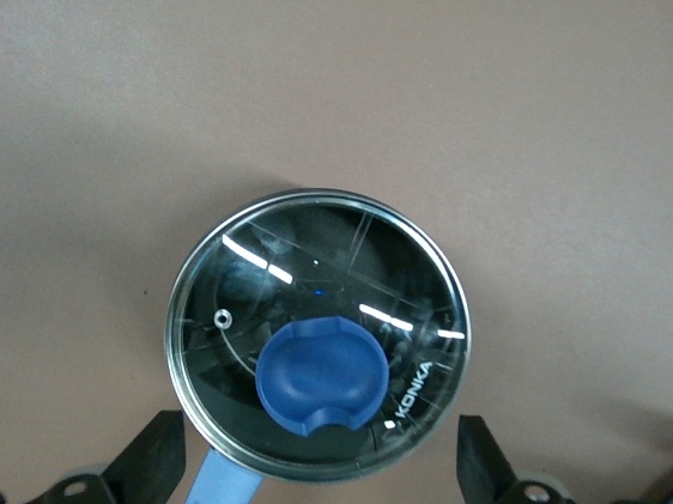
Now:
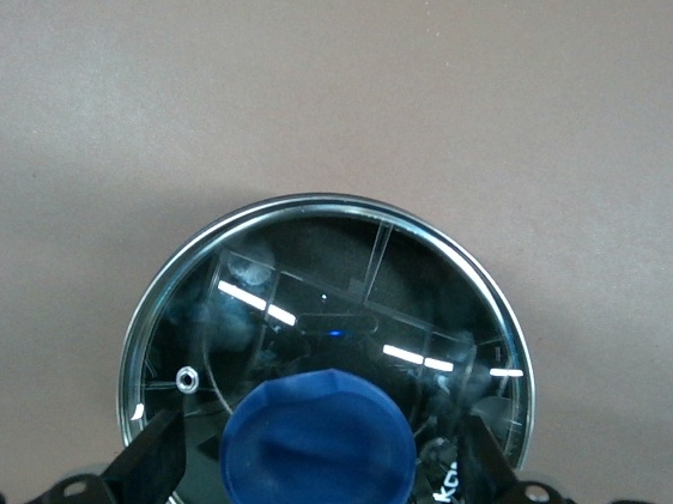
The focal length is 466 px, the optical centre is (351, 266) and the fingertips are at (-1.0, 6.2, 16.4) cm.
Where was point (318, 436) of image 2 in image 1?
[323, 361]
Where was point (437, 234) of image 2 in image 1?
[412, 226]
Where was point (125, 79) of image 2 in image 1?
[162, 67]
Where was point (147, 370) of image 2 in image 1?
[187, 310]
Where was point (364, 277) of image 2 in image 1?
[349, 250]
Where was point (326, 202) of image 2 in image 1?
[334, 197]
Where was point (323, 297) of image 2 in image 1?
[315, 263]
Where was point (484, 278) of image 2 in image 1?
[443, 262]
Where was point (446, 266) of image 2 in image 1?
[415, 250]
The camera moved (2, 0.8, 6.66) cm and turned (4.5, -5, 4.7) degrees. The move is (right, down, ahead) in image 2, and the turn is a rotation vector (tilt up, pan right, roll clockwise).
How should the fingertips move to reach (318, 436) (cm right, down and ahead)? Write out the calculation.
Match in image 1: (323, 361)
Lens distortion: small
With the camera's turn undone = (323, 361) rotated by (-4.5, 5, -4.7) degrees = (373, 400)
Parallax in x = 373 - 318 = 55 px
Pixels from centre = 373 - 351 = 22 px
Depth = (focal length * move right - pixels from centre * move ahead) / parallax = (466 * 2 - 22 * 6.66) / 55 = (932 - 146.52) / 55 = 785.48 / 55 = 14.3 cm
Right of the camera = (x - centre x) * depth / focal length = (318 - 351) * 14.3 / 466 = -1.0 cm
Down from the camera = (y - centre y) * depth / focal length = (436 - 266) * 14.3 / 466 = 5.2 cm
From the fingertips = (right, down, depth) - fingertips = (-1.0, 5.2, 14.3) - (-1.0, 6.2, 16.4) = (0.0, -1.0, -2.1) cm
Between the fingers? maybe
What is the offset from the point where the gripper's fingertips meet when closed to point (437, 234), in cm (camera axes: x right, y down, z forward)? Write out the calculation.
Match in image 1: (412, 226)
Lens distortion: small
With the camera's turn undone = (412, 226) rotated by (-4.5, 5, -4.7) degrees = (452, 256)
Parallax in y = 256 - 234 = 22 px
Pixels from centre = 256 - 266 = -10 px
Depth = (focal length * move down - pixels from centre * move ahead) / parallax = (466 * 0.8 - (-10) * 6.66) / 22 = (372.8 - (-66.6)) / 22 = 439.4 / 22 = 20.0 cm
Right of the camera = (x - centre x) * depth / focal length = (437 - 351) * 20.0 / 466 = 3.7 cm
Down from the camera = (y - centre y) * depth / focal length = (234 - 266) * 20.0 / 466 = -1.4 cm
From the fingertips = (right, down, depth) - fingertips = (3.7, -1.4, 20.0) - (-1.0, 6.2, 16.4) = (4.7, -7.6, 3.6) cm
Between the fingers? no
